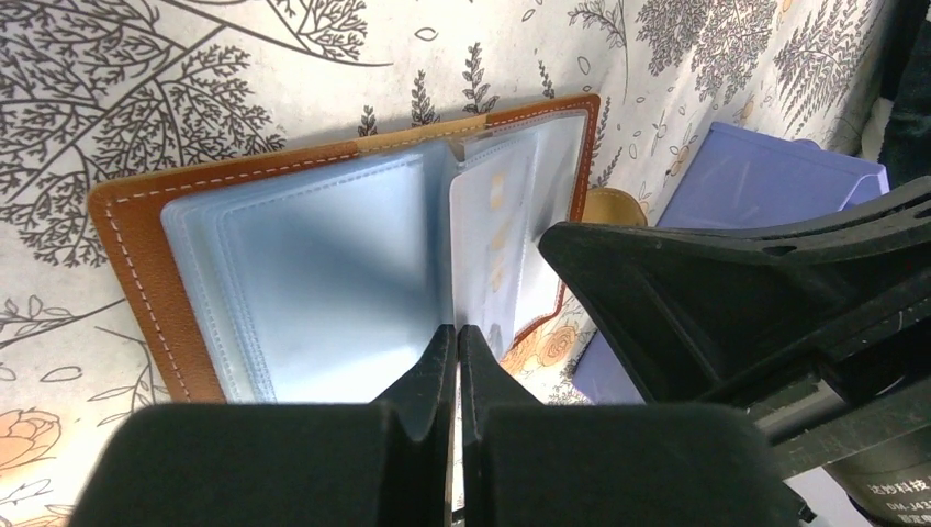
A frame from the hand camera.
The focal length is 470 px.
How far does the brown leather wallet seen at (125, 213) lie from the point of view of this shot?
~9.7 centimetres.

